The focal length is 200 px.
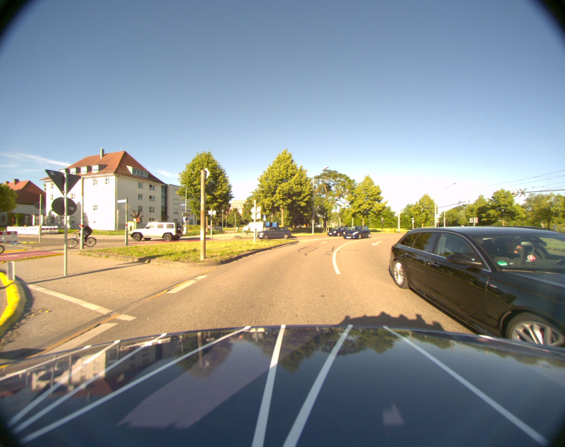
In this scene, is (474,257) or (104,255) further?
(104,255)

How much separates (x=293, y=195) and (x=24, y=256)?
75.9ft

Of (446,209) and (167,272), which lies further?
(446,209)

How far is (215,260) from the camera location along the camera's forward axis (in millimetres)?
8579

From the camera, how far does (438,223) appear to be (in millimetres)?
41631

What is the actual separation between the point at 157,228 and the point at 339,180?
3487 cm

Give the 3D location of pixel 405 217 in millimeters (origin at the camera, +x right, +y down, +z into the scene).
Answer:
(45981, -3201, 74999)

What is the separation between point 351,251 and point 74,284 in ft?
42.1

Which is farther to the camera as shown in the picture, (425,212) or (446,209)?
(425,212)

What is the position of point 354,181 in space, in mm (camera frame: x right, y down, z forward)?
(14128, -8938, 39735)

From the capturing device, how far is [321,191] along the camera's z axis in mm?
47194

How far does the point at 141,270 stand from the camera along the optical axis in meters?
7.43

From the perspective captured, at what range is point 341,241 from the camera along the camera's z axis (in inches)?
847

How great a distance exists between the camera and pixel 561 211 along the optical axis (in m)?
38.7

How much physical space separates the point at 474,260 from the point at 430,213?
5930 centimetres

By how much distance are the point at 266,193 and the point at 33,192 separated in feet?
255

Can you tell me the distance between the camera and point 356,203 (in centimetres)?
3954

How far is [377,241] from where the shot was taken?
65.6 ft

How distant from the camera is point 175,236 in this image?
64.2 ft

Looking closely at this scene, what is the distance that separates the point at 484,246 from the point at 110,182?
180 feet

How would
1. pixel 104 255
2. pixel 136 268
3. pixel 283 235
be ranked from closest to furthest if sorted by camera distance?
pixel 136 268, pixel 104 255, pixel 283 235

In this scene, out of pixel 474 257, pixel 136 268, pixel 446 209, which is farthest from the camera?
pixel 446 209

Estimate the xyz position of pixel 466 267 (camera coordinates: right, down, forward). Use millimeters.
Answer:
(3508, 799, 3809)
